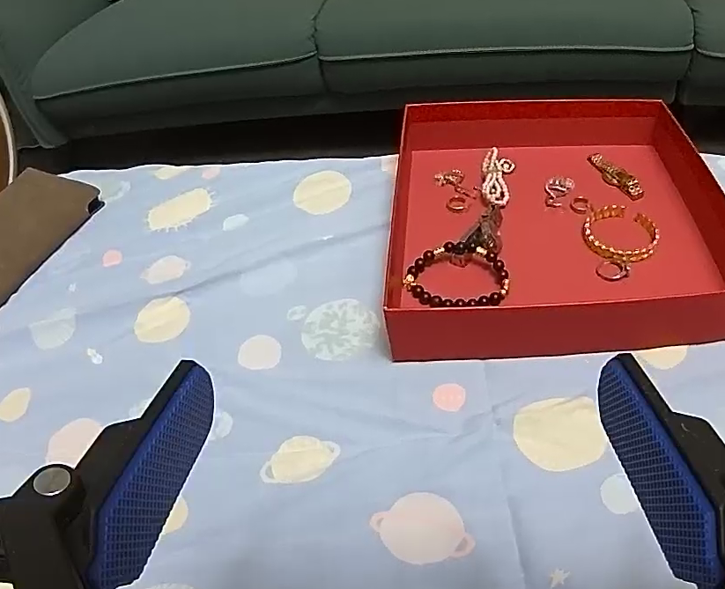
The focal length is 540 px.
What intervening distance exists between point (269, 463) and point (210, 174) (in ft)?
1.038

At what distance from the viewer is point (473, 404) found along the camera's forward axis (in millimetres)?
307

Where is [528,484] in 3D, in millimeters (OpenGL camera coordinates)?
(84, -102, -266)

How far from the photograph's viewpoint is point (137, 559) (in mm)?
79

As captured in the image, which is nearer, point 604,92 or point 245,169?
point 245,169

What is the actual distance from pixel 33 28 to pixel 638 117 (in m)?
1.279

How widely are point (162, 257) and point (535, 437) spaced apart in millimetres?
320

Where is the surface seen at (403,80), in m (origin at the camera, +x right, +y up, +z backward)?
(0.071, 0.380, -0.918)

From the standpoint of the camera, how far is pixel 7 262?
1.454ft

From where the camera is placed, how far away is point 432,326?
0.304 m

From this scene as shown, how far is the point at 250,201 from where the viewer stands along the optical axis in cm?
47.2

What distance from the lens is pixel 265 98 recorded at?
3.329 ft

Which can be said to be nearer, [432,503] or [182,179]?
[432,503]

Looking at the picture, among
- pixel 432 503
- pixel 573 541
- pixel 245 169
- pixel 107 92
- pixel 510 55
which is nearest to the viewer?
pixel 573 541

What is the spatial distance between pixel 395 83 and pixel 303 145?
0.393 meters

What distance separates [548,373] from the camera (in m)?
0.310

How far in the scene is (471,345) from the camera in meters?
0.315

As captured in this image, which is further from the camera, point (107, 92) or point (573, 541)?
point (107, 92)

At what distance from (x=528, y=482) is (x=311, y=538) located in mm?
116

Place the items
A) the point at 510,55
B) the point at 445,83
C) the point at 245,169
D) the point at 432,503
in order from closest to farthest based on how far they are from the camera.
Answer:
the point at 432,503 < the point at 245,169 < the point at 510,55 < the point at 445,83

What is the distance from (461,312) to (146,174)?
394mm

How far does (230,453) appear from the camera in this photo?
12.01 inches

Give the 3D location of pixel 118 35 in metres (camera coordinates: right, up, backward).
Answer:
(-0.536, 0.530, -0.989)
